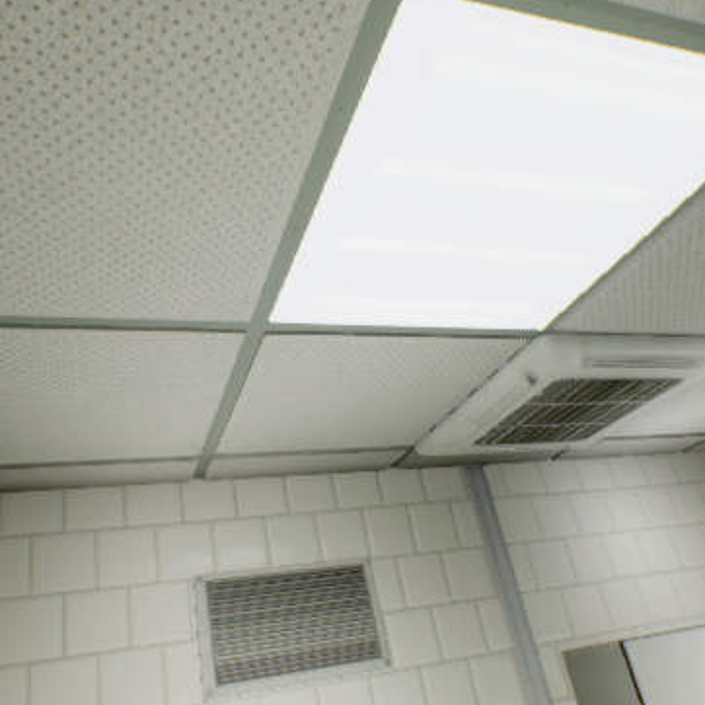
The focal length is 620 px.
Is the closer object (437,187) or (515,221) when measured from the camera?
(437,187)

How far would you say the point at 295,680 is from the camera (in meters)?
2.50

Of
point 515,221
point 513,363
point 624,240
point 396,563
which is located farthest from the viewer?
point 396,563

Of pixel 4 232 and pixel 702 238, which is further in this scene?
pixel 702 238

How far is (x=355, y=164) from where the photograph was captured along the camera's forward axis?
52.9 inches

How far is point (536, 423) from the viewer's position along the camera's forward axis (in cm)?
279

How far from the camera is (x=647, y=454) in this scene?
3905 mm

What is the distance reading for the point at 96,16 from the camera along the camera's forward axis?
38.2 inches

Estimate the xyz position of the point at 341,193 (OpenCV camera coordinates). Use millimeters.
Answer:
(-29, -341, 1407)

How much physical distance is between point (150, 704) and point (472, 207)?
2.16 metres

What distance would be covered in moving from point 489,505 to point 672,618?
3.87 ft

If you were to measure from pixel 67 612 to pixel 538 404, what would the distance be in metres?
2.08

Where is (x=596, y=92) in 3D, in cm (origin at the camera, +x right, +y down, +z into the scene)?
(48, -51, 132)

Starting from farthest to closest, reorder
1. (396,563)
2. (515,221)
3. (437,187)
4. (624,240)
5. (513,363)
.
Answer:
(396,563) > (513,363) > (624,240) > (515,221) > (437,187)

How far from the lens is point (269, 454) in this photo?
2.73m

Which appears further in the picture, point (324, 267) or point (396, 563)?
point (396, 563)

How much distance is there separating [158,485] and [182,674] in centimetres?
81

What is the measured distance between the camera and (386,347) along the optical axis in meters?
2.06

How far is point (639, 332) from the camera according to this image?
233 centimetres

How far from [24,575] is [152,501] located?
59 centimetres

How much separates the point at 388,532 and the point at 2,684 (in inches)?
69.2

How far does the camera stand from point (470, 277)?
1800 mm

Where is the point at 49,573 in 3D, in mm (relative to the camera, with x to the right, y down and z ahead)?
(-1241, 908, 2397)
